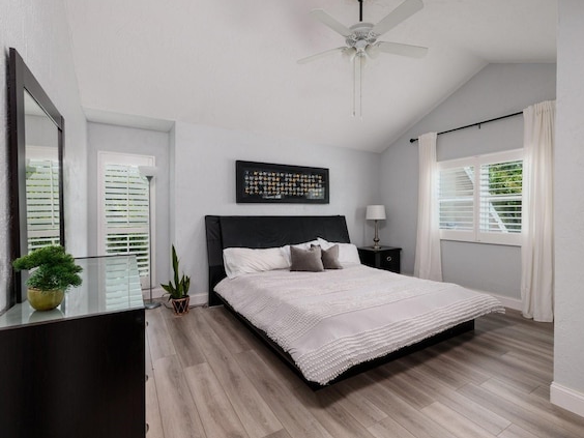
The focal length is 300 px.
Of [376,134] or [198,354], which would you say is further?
[376,134]

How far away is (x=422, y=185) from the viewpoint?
462 cm

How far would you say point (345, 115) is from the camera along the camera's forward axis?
4.42 m

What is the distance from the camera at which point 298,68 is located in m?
3.47

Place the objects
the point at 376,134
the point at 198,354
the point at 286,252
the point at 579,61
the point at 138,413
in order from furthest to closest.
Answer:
the point at 376,134 > the point at 286,252 > the point at 198,354 > the point at 579,61 > the point at 138,413

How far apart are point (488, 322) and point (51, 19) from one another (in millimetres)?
4547

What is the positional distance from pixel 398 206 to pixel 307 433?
4.24m

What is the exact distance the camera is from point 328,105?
414 centimetres

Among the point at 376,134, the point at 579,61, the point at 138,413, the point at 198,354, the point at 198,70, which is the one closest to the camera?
the point at 138,413

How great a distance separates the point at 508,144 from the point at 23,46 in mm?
4529

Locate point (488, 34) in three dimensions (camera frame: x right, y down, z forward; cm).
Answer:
(208, -195, 308)

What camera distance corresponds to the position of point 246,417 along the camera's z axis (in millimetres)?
1837

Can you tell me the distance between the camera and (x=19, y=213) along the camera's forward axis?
1.18 m

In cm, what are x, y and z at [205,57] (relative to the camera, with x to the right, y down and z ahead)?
(-88, -166, 315)

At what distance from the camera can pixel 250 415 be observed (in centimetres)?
186

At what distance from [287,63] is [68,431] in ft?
11.3

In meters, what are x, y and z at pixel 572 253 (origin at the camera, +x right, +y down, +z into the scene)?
(1.74, 0.21, 1.79)

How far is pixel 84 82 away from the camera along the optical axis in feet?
10.5

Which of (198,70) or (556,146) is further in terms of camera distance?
(198,70)

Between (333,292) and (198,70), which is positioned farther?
(198,70)

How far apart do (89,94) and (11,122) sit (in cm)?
265

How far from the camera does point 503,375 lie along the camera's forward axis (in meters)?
2.21

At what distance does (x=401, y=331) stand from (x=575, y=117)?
70.4 inches
